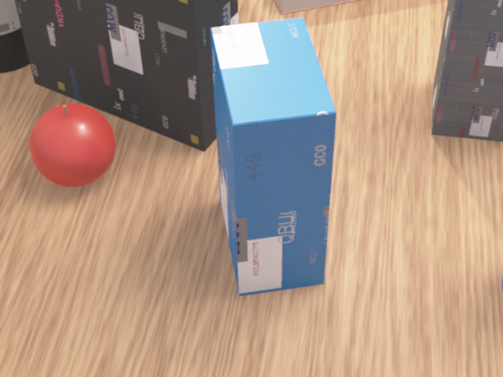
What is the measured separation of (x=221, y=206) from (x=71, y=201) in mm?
114

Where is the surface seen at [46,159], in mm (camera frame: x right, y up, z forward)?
(-149, 21, 657)

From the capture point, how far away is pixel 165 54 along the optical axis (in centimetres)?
66.4

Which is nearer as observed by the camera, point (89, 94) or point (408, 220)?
point (408, 220)

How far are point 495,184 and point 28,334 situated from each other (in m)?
0.361

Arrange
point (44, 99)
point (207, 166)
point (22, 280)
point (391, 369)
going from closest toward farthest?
point (391, 369), point (22, 280), point (207, 166), point (44, 99)

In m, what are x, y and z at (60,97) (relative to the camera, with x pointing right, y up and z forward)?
(-0.162, 0.077, 0.767)

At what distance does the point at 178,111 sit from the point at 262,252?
164 millimetres

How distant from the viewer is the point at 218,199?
683mm

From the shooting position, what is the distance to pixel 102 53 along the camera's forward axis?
703 millimetres

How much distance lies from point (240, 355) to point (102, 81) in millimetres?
265

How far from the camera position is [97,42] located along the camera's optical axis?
69.7 centimetres

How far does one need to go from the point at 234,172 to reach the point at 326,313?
0.449ft

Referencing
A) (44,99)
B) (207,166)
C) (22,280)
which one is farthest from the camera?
(44,99)

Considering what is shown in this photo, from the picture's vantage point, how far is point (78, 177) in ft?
2.178

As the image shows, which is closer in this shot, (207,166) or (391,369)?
(391,369)

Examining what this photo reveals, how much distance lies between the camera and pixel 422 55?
799 mm

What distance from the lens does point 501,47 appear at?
2.152 ft

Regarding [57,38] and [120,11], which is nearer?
[120,11]

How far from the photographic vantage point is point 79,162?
65.6cm

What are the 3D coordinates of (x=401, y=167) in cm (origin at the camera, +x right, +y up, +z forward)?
(11.7, 1.6, 70.3)

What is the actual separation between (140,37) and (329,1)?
0.249 m

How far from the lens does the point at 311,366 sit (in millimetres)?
581
